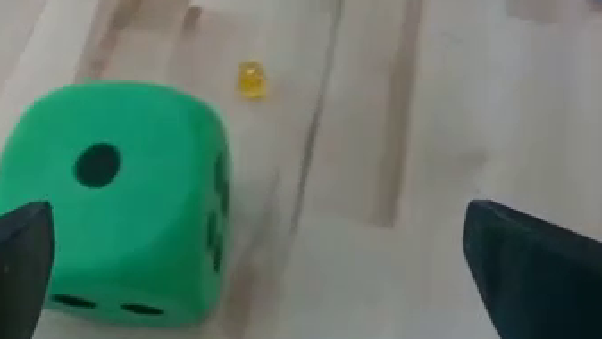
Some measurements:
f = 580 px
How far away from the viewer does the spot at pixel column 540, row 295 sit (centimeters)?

9.5 cm.

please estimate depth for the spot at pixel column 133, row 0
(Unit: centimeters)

32.9 cm.

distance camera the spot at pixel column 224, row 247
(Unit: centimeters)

24.8 cm.

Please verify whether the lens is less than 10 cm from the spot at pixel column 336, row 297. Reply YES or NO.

NO.

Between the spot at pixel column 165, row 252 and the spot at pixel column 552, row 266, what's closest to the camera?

The spot at pixel column 552, row 266.

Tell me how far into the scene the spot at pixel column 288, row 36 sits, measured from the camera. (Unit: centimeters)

32.1 cm.

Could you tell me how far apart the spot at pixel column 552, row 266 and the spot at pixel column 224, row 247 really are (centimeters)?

17.3 cm.

